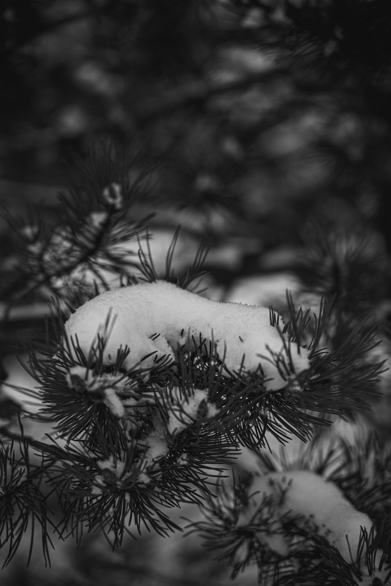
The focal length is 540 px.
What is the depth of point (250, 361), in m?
0.36
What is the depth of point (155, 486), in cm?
37.2
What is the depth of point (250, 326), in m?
0.38
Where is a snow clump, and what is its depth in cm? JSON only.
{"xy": [178, 325], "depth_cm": 40.2}
